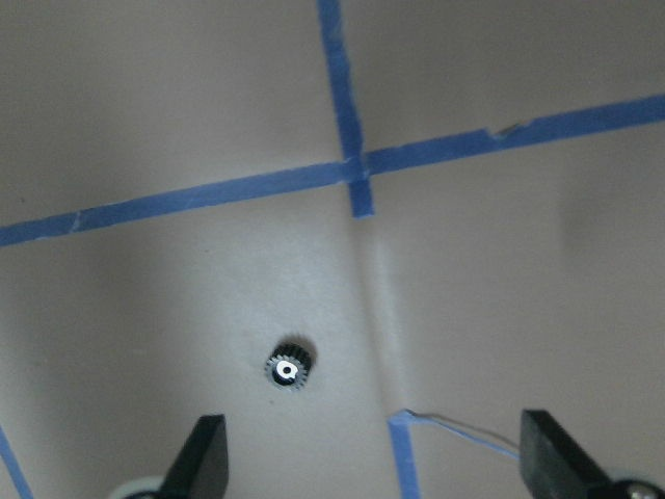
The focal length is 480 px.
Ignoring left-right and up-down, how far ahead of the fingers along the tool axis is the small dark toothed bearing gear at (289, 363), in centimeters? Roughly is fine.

7cm

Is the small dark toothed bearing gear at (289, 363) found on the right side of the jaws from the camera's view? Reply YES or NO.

NO

